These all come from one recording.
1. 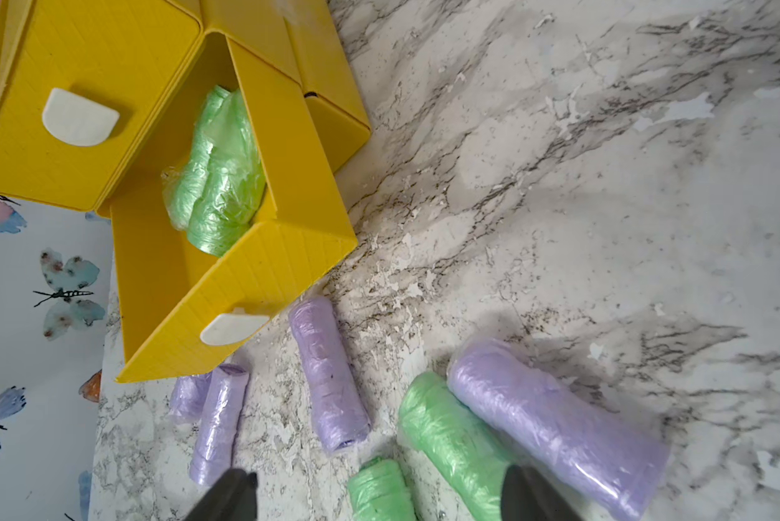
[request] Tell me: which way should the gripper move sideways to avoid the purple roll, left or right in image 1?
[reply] left
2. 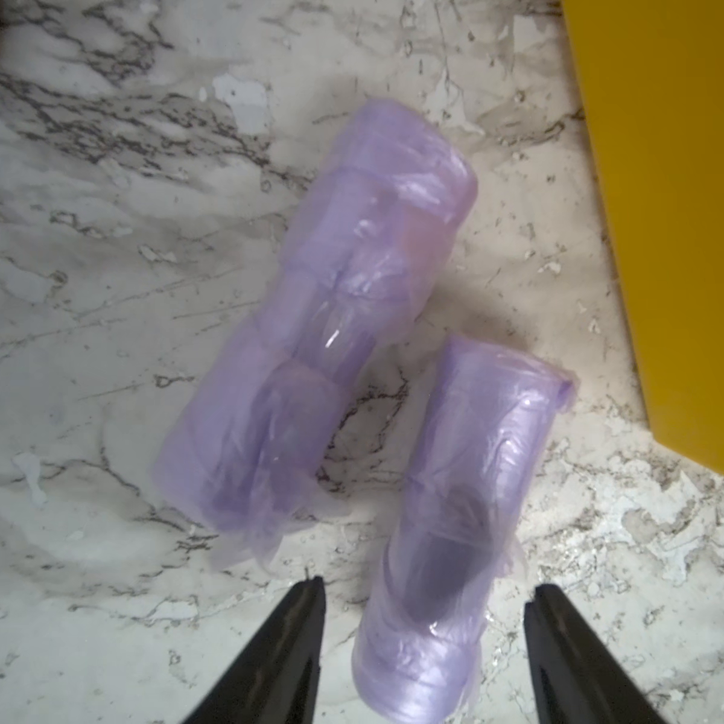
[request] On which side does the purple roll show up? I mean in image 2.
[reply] right
